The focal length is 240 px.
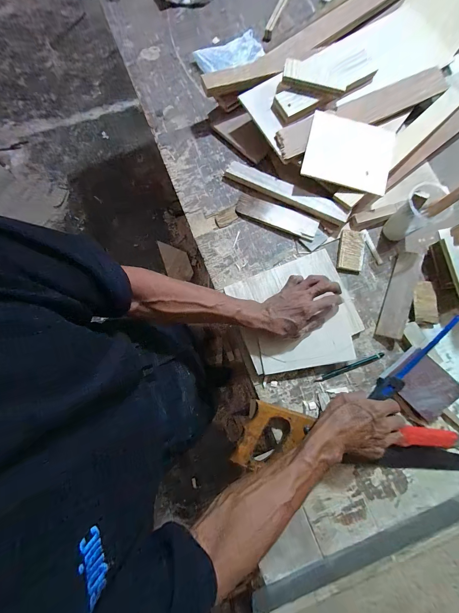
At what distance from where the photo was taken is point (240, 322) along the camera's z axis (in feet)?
1.28

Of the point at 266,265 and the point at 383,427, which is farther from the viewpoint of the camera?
the point at 266,265

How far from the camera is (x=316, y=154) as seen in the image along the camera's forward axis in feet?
1.55

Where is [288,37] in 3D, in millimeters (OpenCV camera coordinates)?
(139, -632, 583)

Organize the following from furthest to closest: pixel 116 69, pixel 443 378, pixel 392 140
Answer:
pixel 116 69, pixel 392 140, pixel 443 378

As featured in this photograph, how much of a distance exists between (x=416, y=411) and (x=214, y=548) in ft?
1.23

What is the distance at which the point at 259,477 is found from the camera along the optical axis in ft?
1.03

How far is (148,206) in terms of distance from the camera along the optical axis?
1.57 m

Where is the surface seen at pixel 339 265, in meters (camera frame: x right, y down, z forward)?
(0.218, -0.081, 0.479)

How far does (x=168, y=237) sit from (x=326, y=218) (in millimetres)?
1176

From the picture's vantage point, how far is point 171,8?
2.181ft

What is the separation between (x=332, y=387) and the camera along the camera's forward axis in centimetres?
43.9

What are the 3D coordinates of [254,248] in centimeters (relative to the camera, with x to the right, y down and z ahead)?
(5.1, -11.8, 49.7)

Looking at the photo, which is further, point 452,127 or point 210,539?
point 452,127

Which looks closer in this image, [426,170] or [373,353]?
[373,353]

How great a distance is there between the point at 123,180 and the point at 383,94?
61.36 inches

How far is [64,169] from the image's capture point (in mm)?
1737

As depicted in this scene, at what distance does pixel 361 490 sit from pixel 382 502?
3.9 cm

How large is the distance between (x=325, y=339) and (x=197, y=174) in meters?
0.44

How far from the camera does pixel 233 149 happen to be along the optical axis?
548 millimetres

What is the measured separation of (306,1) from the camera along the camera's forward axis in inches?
24.71

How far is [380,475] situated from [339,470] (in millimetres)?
73

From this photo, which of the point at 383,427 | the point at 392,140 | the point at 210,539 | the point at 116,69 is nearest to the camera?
the point at 210,539
